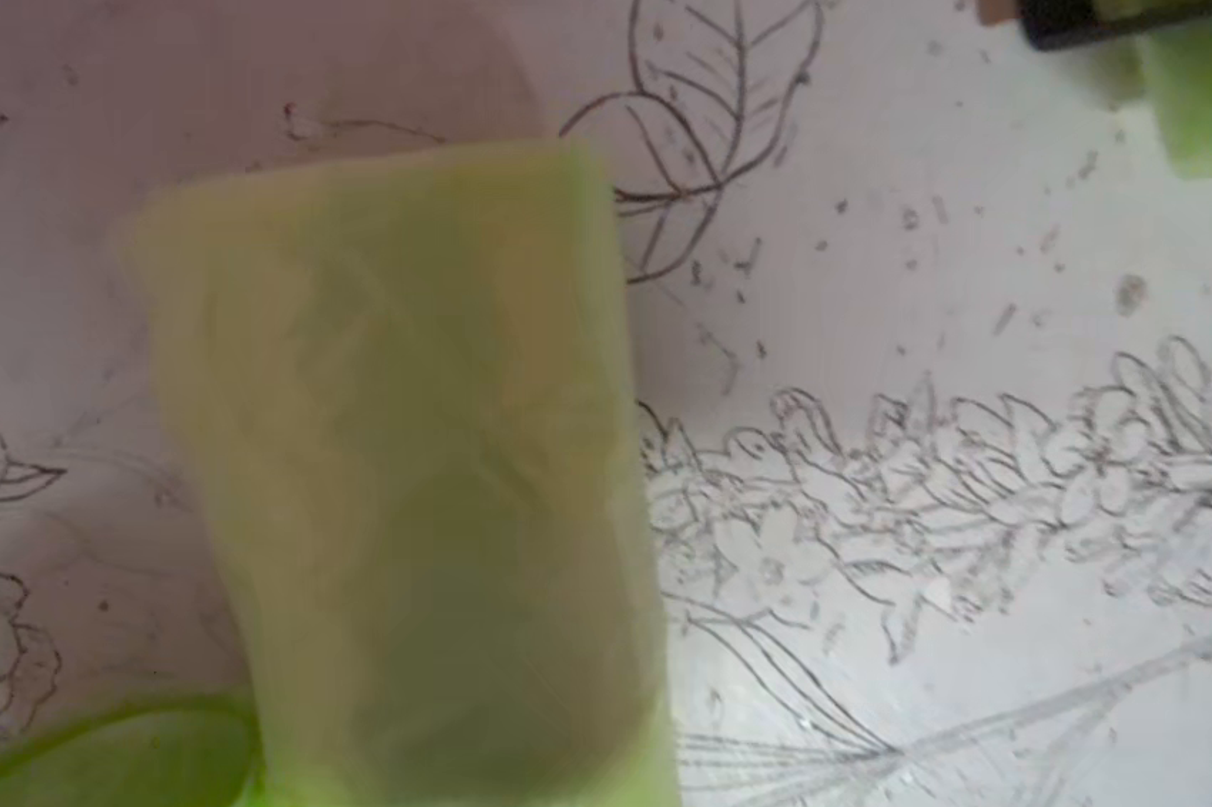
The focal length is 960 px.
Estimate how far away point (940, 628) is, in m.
0.167
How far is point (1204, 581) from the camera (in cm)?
17.7
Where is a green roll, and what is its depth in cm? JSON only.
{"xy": [388, 307], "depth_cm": 9.5}
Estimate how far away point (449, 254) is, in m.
0.097
